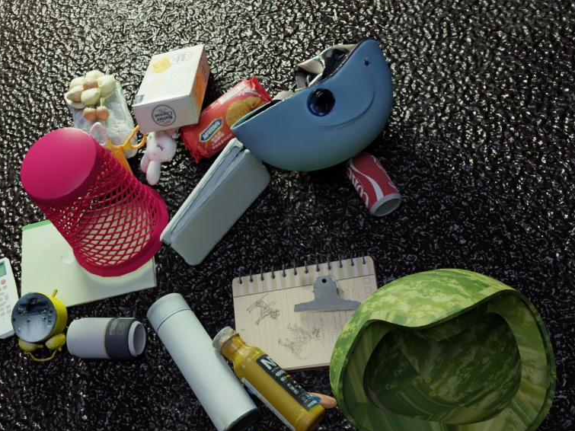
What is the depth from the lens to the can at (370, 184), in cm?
109.7
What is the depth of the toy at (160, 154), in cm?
122.9
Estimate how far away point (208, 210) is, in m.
1.089
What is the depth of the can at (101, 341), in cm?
111.9
